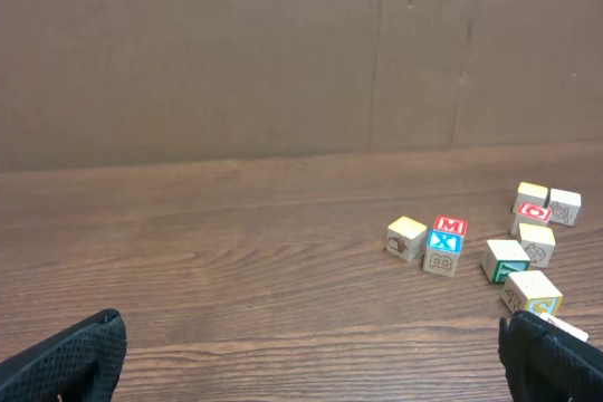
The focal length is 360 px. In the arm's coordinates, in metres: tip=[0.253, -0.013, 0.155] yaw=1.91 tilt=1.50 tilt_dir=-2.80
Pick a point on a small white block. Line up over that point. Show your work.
Small white block: pixel (565, 200)
Spot straight below the gripper: below the image
Gap right in the image ≈ 0.295 m
Gap up in the image ≈ 0.298 m
Image right, in the arm's axes = (cos(yaw), sin(yaw)) = (cos(1.91), sin(1.91)) = (-0.333, 0.943)
Image up, in the arm's axes = (-sin(yaw), cos(yaw)) = (-0.943, -0.333)
Move = gap right × image right + gap up × image up = 0.295 × (-0.333, 0.943) + 0.298 × (-0.943, -0.333) = (-0.379, 0.179) m
Target = tip + move = (0.253, -0.013) + (-0.379, 0.179) = (-0.126, 0.166) m
Length of the move = √((-0.379)² + 0.179²) = 0.419 m
Lined up before the move (within 0.02 m)? 0.419 ≥ 0.02, so no
